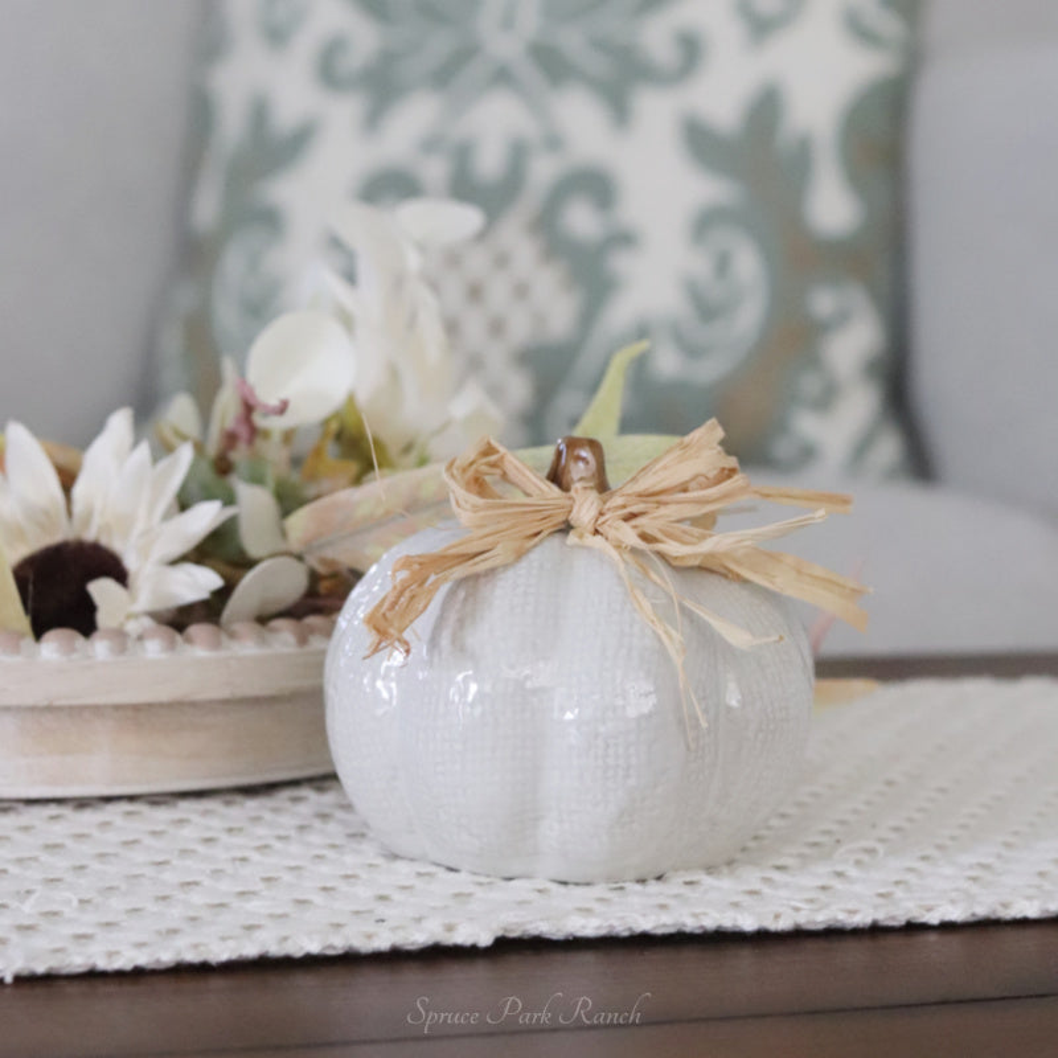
Give the depth of the raffia bow relative to the camera. In mm, please. Roughly is fine.
roughly 548 mm
Length of the straight line joining the brown flower center at pixel (65, 583) and the white ceramic pumpkin at pixel (566, 722), in mm? Roughly is fine.
roughly 188 mm
The white flower at pixel (407, 328): less than 1700 mm from camera? Yes or no?
yes
depth of the green leaf at pixel (609, 396)
In mm, please. Roughly is fine.
roughly 644 mm
I'd like the distance from the camera to pixel (417, 763). In mm, please. Roughly is fine.
roughly 543 mm
Quick one: depth of the brown flower center, in mm? Roughly is fine.
roughly 636 mm
How far off is the ceramic pumpkin stem from whoever took this picture, in mm? Roughly is fine.
roughly 560 mm
